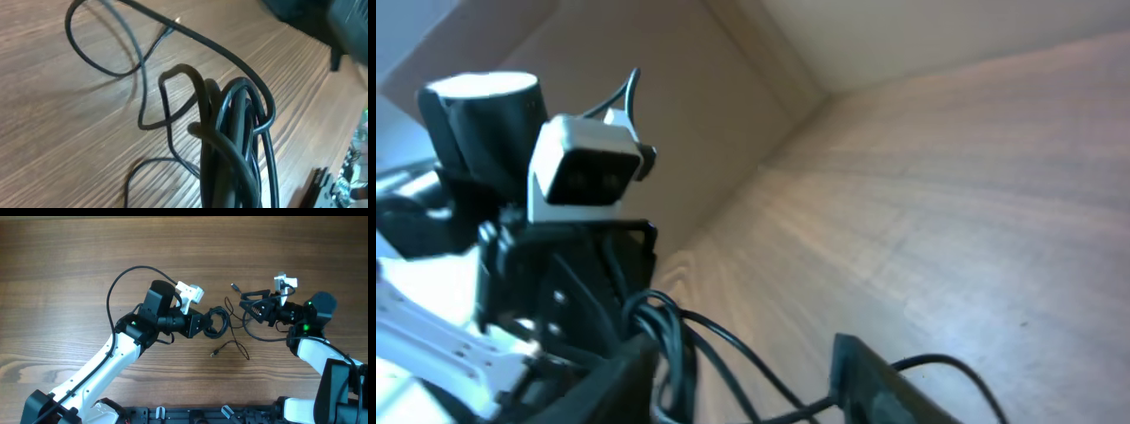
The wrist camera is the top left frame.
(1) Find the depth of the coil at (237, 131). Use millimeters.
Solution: 89 millimeters
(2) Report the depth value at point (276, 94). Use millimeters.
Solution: 467 millimeters
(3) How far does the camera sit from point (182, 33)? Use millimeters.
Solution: 372 millimeters
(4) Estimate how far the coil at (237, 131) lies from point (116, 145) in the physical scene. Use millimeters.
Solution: 213 millimeters
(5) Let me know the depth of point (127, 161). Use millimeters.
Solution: 287 millimeters
